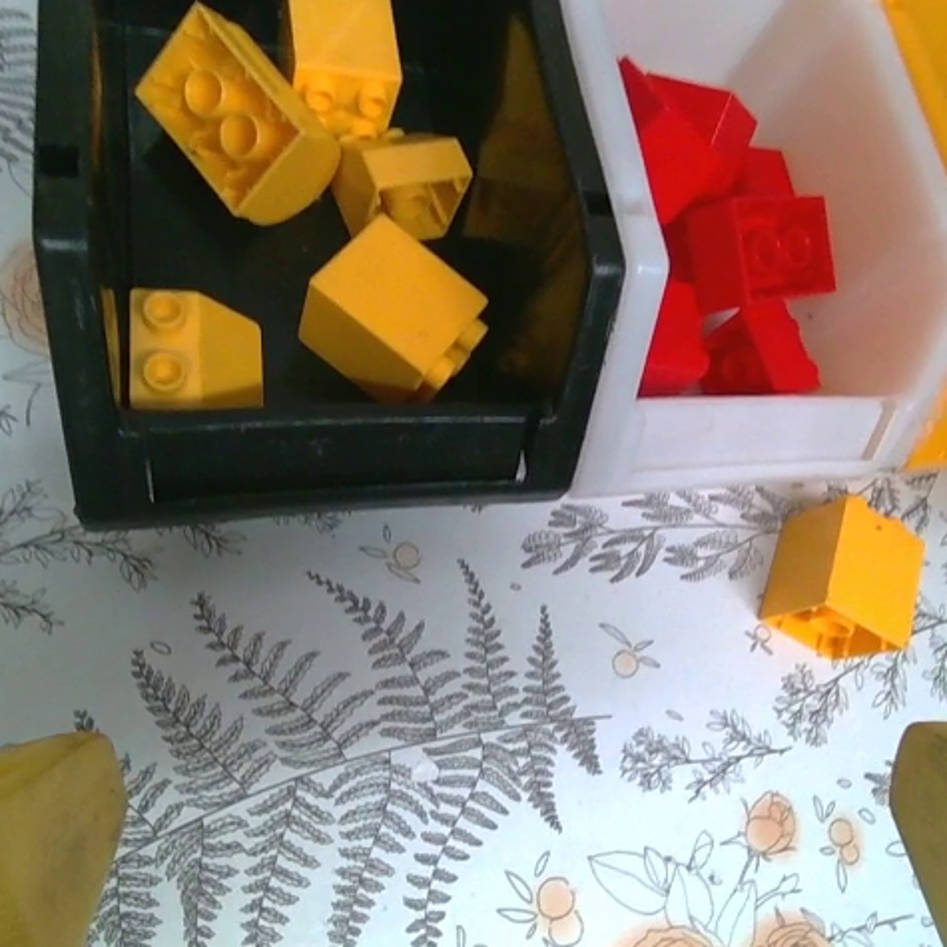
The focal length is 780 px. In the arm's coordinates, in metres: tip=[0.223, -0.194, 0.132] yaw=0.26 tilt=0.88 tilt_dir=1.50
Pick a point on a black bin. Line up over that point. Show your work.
Black bin: pixel (325, 469)
Going straight down, the gripper lands at: (337, 773)
Error right in the image ≈ -0.013 m
Error up in the image ≈ 0.067 m
Image right, in the arm's axes = (cos(yaw), sin(yaw)) = (cos(0.26), sin(0.26)) = (0.966, 0.257)
Image up, in the arm's axes = (-sin(yaw), cos(yaw)) = (-0.257, 0.966)
Move = error right × image right + error up × image up = -0.013 × (0.966, 0.257) + 0.067 × (-0.257, 0.966) = (-0.030, 0.061) m
Target = tip + move = (0.223, -0.194) + (-0.030, 0.061) = (0.193, -0.133) m
Length of the move = √((-0.030)² + 0.061²) = 0.068 m
Lined up already (within 0.02 m)? 0.068 ≥ 0.02, so no
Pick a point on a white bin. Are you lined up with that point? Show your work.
White bin: pixel (744, 431)
Going straight down, the gripper lands at: (337, 773)
Error right in the image ≈ 0.103 m
Error up in the image ≈ 0.089 m
Image right, in the arm's axes = (cos(yaw), sin(yaw)) = (cos(0.26), sin(0.26)) = (0.966, 0.257)
Image up, in the arm's axes = (-sin(yaw), cos(yaw)) = (-0.257, 0.966)
Move = error right × image right + error up × image up = 0.103 × (0.966, 0.257) + 0.089 × (-0.257, 0.966) = (0.077, 0.112) m
Target = tip + move = (0.223, -0.194) + (0.077, 0.112) = (0.300, -0.082) m
Length of the move = √(0.077² + 0.112²) = 0.136 m
Lined up (within 0.02 m)? 0.136 ≥ 0.02, so no
